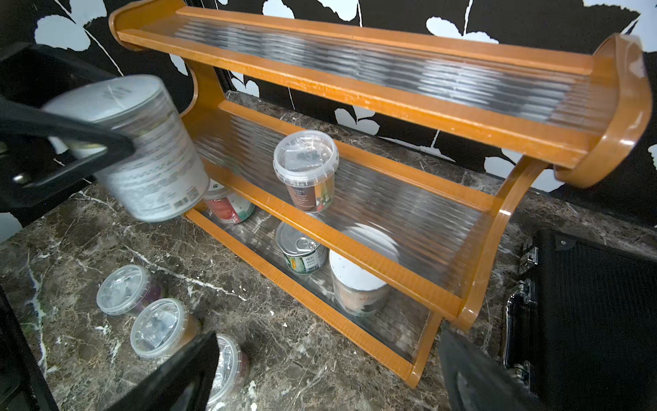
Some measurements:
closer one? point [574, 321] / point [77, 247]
point [574, 321]
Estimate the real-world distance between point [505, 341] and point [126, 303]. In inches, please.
20.9
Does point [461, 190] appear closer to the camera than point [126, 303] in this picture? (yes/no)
yes
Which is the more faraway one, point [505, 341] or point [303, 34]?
point [505, 341]
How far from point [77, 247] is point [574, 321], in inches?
32.9
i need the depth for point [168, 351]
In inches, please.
11.8
